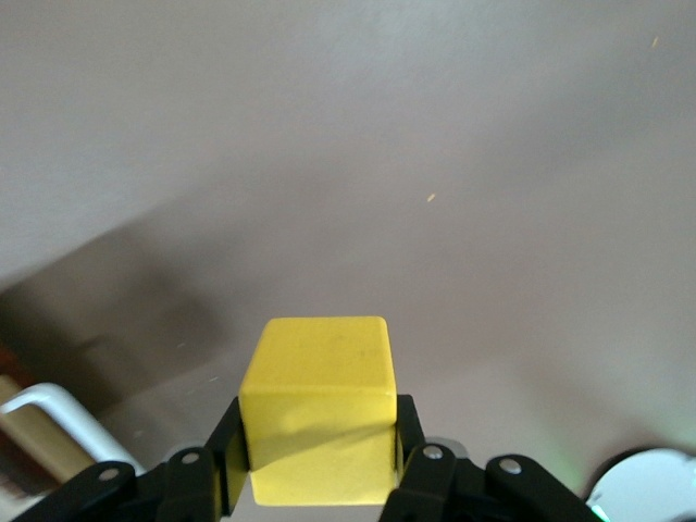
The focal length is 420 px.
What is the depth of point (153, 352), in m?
0.458
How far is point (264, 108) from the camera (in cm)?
37.7
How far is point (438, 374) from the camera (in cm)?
49.4
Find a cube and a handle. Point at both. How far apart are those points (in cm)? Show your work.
Cube: pixel (319, 390), depth ≈ 12.7 cm
Handle: pixel (54, 418), depth ≈ 31.9 cm
Offset across the image ≈ 23.1 cm
Depth offset = 31.9 - 12.7 = 19.2 cm
Total distance = √(offset across the image² + depth offset²) = √(23.1² + 19.2²) = 30.0 cm
